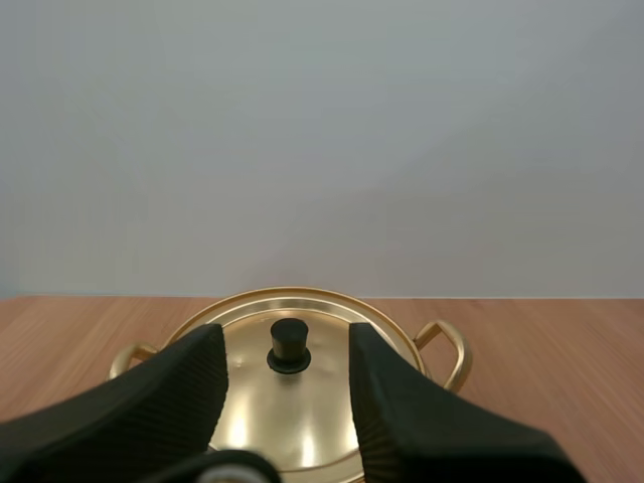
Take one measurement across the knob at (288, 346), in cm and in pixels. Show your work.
True span ≈ 3.3 cm
Edge pixels: (288, 318), (288, 373)
Span in pixels = 373 - 318 = 55 px
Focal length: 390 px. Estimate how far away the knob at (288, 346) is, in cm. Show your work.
Depth = focal length · true span / span in pixels = 390 · 3.3 / 55 = 23.4 cm
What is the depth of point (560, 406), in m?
0.313
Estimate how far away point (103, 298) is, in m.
0.436
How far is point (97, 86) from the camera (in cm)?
34.8
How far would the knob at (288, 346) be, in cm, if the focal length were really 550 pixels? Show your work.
Depth = focal length · true span / span in pixels = 550 · 3.3 / 55 = 33.0 cm
